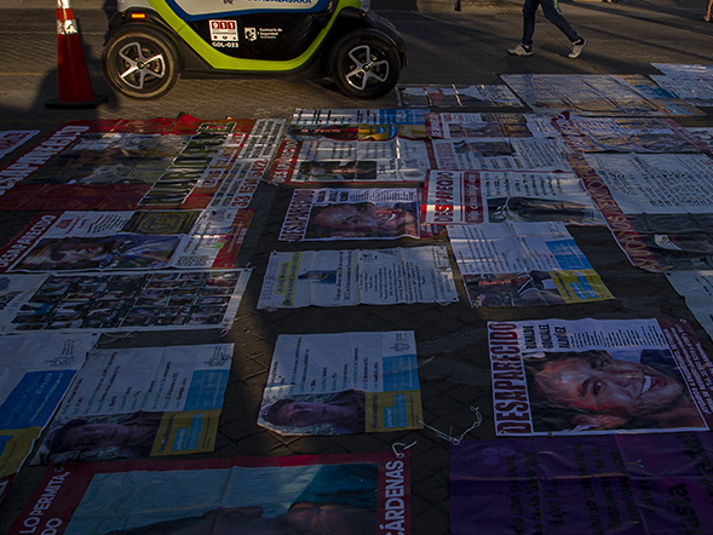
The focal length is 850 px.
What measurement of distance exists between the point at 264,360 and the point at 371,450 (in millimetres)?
811

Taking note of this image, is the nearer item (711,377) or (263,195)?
(711,377)

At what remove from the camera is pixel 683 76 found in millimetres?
8980

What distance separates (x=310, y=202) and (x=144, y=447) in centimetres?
255

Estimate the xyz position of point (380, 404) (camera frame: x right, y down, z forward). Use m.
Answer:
(0.11, 0.51, 3.26)

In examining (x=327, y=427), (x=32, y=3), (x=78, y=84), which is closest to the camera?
(x=327, y=427)

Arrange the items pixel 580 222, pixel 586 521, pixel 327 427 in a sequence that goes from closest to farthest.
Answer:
pixel 586 521 → pixel 327 427 → pixel 580 222

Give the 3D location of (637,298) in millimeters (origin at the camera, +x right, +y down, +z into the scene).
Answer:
(1356, 152, 3969)

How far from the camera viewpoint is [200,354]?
3.70m

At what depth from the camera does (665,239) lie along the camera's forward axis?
4.63 m

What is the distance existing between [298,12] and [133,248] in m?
3.74

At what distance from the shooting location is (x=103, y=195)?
567cm

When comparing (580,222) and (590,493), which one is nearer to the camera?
(590,493)

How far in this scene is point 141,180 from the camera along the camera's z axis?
593cm

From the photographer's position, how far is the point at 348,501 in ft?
8.98

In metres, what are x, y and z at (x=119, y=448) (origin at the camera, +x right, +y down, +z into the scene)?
(-0.75, 0.60, 3.14)

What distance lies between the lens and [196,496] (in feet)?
9.23

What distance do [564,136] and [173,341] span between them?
3.99 m

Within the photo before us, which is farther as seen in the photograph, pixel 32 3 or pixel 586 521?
pixel 32 3

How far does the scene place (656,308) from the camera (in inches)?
152

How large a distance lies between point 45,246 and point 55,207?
64 centimetres

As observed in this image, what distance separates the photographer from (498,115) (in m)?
7.45

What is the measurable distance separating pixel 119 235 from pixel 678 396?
3.17 metres
